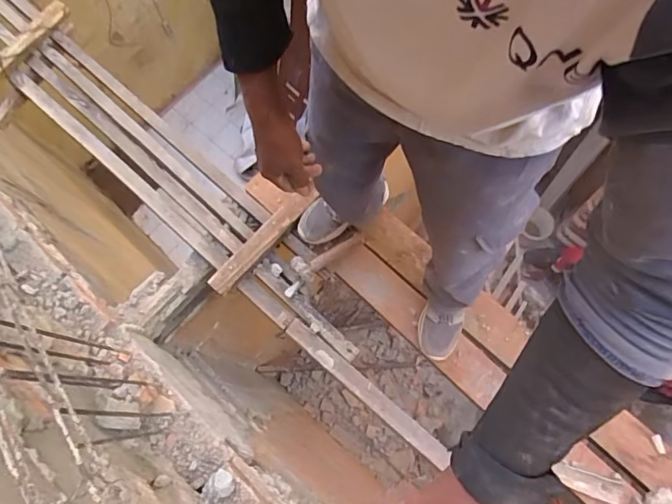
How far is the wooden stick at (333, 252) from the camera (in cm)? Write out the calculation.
Edges: (310, 269), (363, 236)
Real size ≈ 17.6 cm
Apparent size = sqrt((363 - 310)^2 + (269 - 236)^2) = 62 px
Focal length ≈ 500 px
Depth = focal length * real size / apparent size = 500 * 17.6 / 62 = 141.9 cm
